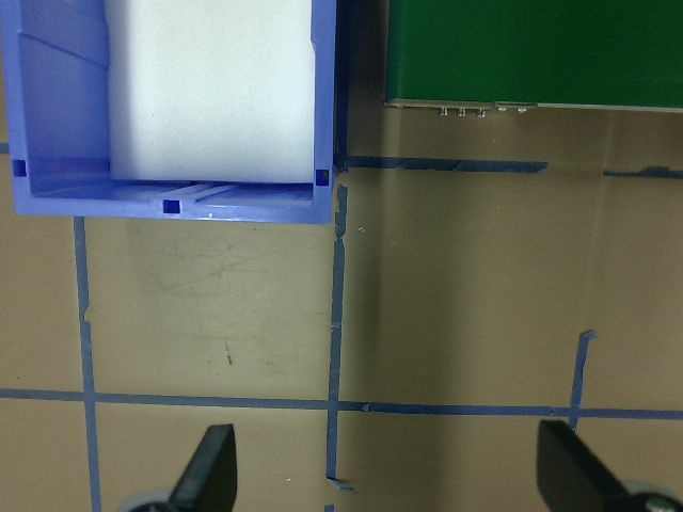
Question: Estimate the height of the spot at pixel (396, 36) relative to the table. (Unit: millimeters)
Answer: 63mm

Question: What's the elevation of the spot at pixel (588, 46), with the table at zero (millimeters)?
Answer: 68mm

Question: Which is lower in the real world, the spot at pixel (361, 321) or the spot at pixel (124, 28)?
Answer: The spot at pixel (361, 321)

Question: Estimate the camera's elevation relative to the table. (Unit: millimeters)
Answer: 446mm

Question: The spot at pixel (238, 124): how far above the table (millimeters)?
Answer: 28mm

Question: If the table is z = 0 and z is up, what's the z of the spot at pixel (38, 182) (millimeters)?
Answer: 128mm

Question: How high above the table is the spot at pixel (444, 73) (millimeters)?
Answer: 68mm

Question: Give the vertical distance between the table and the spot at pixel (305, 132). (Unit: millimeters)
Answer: 29mm

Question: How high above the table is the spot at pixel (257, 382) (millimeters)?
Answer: 0mm

